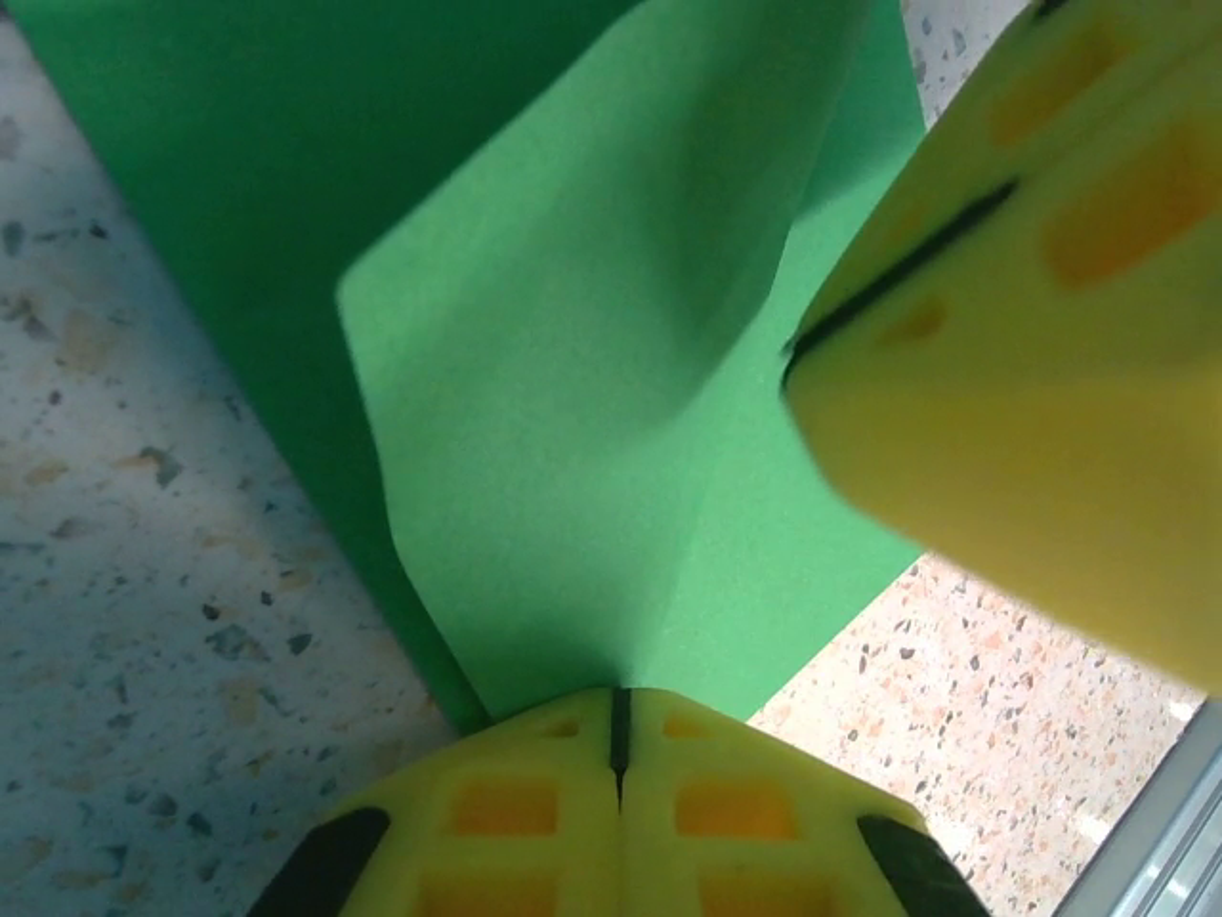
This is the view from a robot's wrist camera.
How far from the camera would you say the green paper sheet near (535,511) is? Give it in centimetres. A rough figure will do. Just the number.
8
